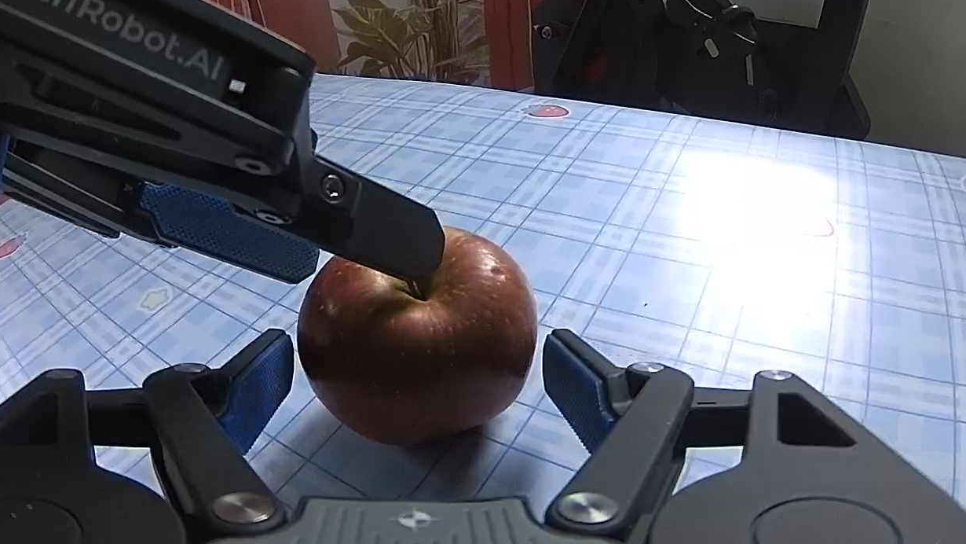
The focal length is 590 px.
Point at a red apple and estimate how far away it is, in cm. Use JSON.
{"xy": [411, 362], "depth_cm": 12.1}
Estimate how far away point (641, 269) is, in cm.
21.3
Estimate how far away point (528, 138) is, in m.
0.327
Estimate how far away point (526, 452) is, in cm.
15.5
